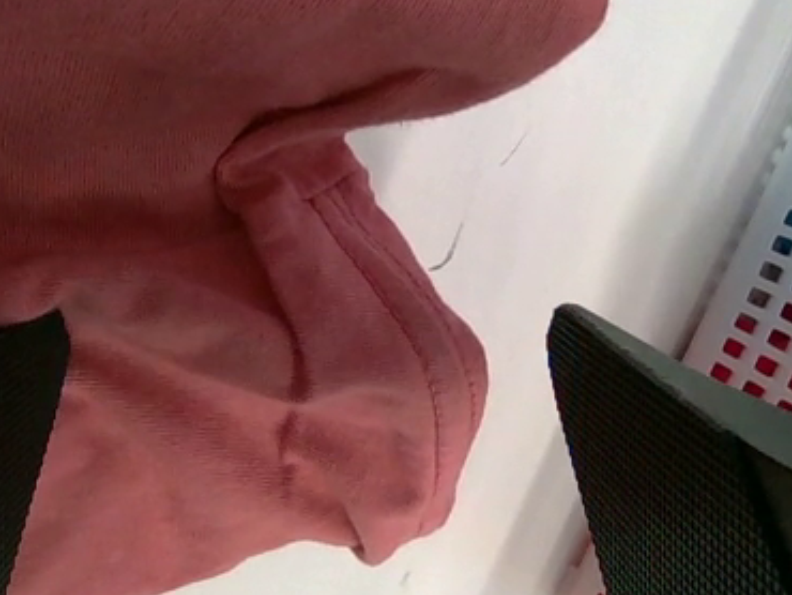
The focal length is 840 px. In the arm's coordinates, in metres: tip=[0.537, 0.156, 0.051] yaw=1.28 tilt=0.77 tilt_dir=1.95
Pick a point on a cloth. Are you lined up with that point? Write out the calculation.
Cloth: pixel (20, 9)
Going straight down, the gripper lands at: (299, 314)
Offset right in the image ≈ -0.045 m
Offset up in the image ≈ 0.060 m
Image right, in the arm's axes = (cos(yaw), sin(yaw)) = (cos(1.28), sin(1.28)) = (0.287, 0.958)
Image up, in the arm's axes = (-sin(yaw), cos(yaw)) = (-0.958, 0.287)
Move = offset right × image right + offset up × image up = -0.045 × (0.287, 0.958) + 0.060 × (-0.958, 0.287) = (-0.070, -0.026) m
New position = tip + move = (0.537, 0.156) + (-0.070, -0.026) = (0.467, 0.130) m
Distance to move = √((-0.070)² + (-0.026)²) = 0.075 m
Lined up (within 0.02 m)? 0.075 ≥ 0.02, so no
